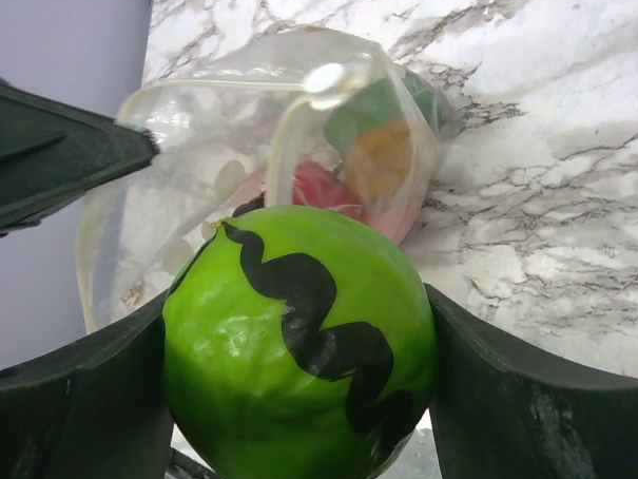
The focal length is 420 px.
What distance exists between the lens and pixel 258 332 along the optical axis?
86mm

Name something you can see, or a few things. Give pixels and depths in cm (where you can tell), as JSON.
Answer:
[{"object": "white slider", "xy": [326, 78]}, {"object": "green toy watermelon", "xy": [300, 365], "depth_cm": 8.4}]

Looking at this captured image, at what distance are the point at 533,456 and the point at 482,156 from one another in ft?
0.97

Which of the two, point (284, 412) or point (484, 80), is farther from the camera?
point (484, 80)

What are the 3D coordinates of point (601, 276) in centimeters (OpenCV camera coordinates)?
(18.8, 2.5, 27.0)

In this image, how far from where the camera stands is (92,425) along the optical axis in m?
0.07

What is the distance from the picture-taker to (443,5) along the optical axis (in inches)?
14.08

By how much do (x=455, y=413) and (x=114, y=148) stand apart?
0.17 m

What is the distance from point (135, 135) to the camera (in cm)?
18.1

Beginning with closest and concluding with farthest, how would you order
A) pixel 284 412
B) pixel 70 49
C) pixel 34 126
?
pixel 284 412 < pixel 34 126 < pixel 70 49

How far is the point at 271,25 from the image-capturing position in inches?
18.97

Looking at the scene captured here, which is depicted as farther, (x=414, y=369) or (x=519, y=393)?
(x=414, y=369)

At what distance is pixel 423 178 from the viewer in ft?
1.03

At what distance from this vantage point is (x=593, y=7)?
0.950 ft

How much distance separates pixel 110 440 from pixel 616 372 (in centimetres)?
29.6

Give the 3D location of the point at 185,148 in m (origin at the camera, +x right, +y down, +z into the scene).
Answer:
(-0.063, -0.043, 0.195)

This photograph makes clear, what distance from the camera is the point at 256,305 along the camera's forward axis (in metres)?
0.09

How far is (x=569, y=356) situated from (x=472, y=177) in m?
0.15
